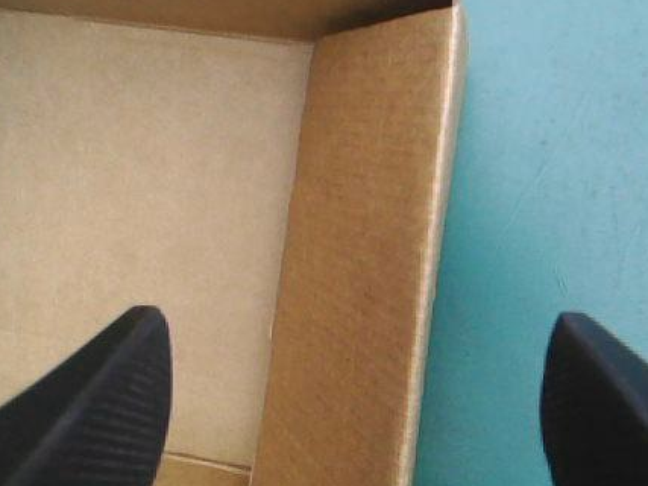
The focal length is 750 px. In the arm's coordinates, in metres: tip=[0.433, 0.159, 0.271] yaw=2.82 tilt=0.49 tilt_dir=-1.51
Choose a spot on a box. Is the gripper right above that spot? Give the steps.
Box: at (204, 131)
Going straight down, the gripper lands at: (411, 313)
Error right in the picture ≈ -0.100 m
Error up in the picture ≈ 0.064 m
Picture right, in the arm's axes = (cos(yaw), sin(yaw)) = (cos(2.82), sin(2.82)) = (-0.949, 0.316)
Picture up, in the arm's axes = (-sin(yaw), cos(yaw)) = (-0.316, -0.949)
Move = error right * picture right + error up * picture up = -0.100 * (-0.949, 0.316) + 0.064 * (-0.316, -0.949) = (0.075, -0.092) m
Target = tip + move = (0.433, 0.159) + (0.075, -0.092) = (0.508, 0.067) m
Distance to move = sqrt(0.075^2 + (-0.092)^2) = 0.119 m
Lined up (within 0.02 m)? 0.119 >= 0.02, so no
